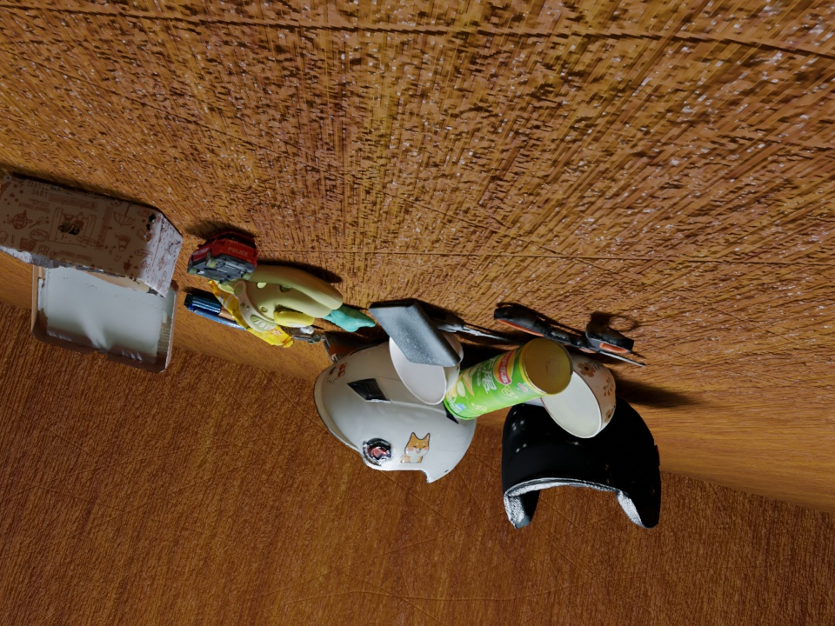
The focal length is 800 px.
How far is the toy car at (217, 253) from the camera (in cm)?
86.7
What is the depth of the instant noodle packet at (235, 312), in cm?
113.3
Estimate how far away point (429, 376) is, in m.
1.06
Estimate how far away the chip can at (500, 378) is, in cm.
104.8
